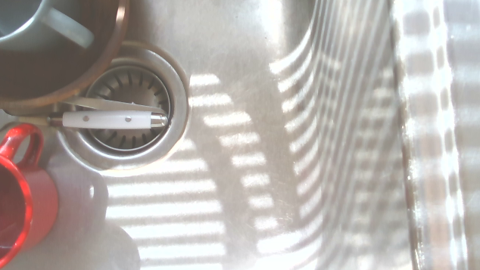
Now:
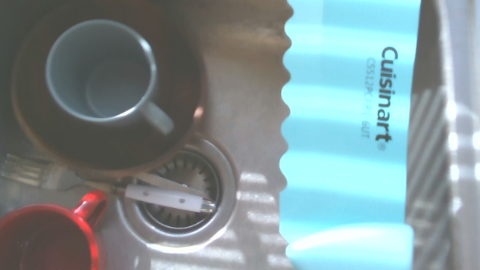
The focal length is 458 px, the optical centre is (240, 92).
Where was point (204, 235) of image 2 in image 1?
[160, 151]
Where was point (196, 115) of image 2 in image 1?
[118, 18]
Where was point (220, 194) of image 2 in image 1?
[172, 105]
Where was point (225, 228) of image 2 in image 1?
[182, 139]
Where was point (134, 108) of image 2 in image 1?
[33, 18]
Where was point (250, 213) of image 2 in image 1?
[206, 119]
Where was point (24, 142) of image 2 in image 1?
out of view
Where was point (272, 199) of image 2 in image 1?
[227, 99]
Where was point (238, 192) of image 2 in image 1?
[190, 99]
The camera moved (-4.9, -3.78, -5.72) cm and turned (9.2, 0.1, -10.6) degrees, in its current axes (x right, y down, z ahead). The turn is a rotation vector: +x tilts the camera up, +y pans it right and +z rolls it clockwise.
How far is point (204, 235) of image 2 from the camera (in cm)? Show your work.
Same point in image 1: (160, 151)
Lens distortion: small
Without the rotation = (160, 151) rotated by (-9.2, -0.1, 10.6) degrees = (140, 211)
Parallax in x = 140 − 204 = -64 px
Pixels from centre = 140 − 240 = -100 px
Depth = (focal length × move right − pixels from centre × move ahead) / parallax = (458 × (-4.9) − (-100) × (-5.72)) / (-64) = (-2244.2 − 572) / (-64) = -2816.2 / (-64) = 44.0 cm
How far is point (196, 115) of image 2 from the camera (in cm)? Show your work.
Same point in image 1: (118, 18)
Lens distortion: small
Without the rotation = (118, 18) rotated by (-9.2, -0.1, 10.6) degrees = (128, 71)
Parallax in x = 128 − 196 = -68 px
Pixels from centre = 128 − 240 = -112 px
Depth = (focal length × move right − pixels from centre × move ahead) / parallax = (458 × (-4.9) − (-112) × (-5.72)) / (-68) = (-2244.2 − 640.64) / (-68) = -2884.84 / (-68) = 42.4 cm
